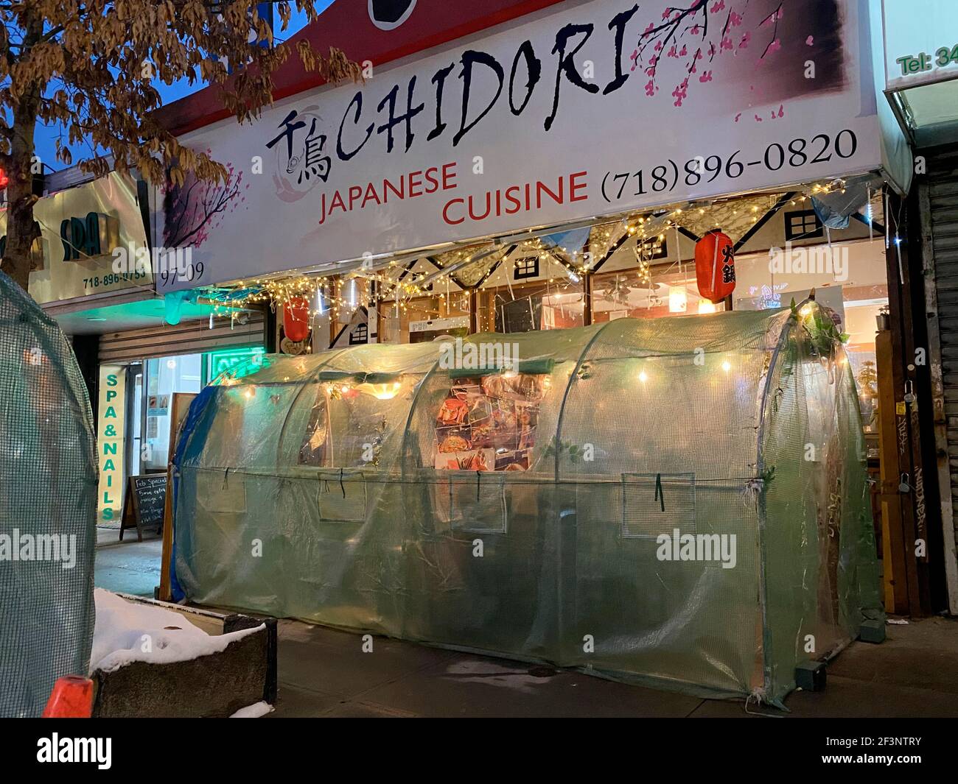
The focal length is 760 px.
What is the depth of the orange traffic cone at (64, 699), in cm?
248.4
